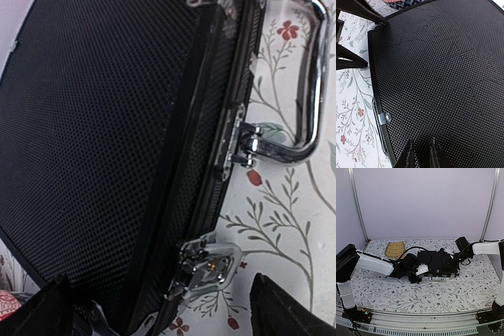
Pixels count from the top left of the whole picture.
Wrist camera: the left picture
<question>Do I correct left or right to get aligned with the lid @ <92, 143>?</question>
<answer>The lid @ <92, 143>? left.</answer>
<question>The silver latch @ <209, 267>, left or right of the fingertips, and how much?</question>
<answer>Should be 2.0 centimetres to the right.</answer>
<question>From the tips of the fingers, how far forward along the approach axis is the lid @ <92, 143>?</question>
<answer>2.8 centimetres forward.</answer>
